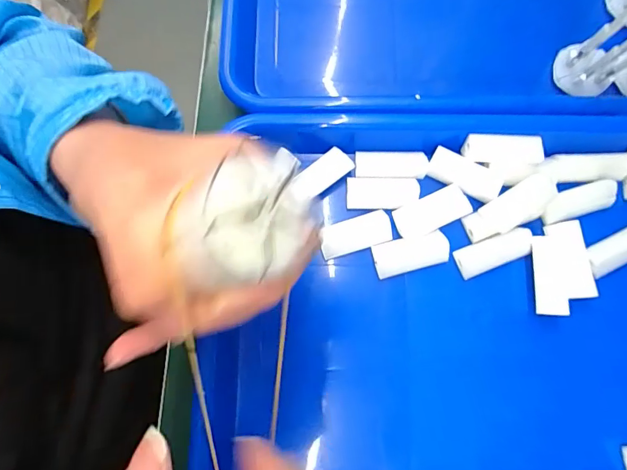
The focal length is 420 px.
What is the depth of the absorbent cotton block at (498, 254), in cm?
26.0
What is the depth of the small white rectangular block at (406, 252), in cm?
26.3
